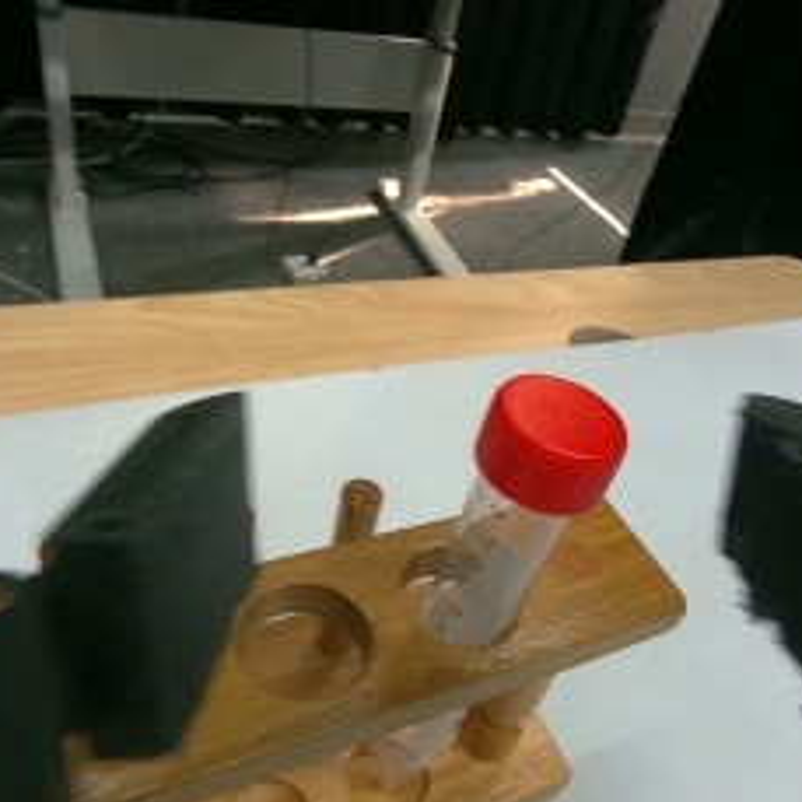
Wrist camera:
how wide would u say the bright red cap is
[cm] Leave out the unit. 2.0
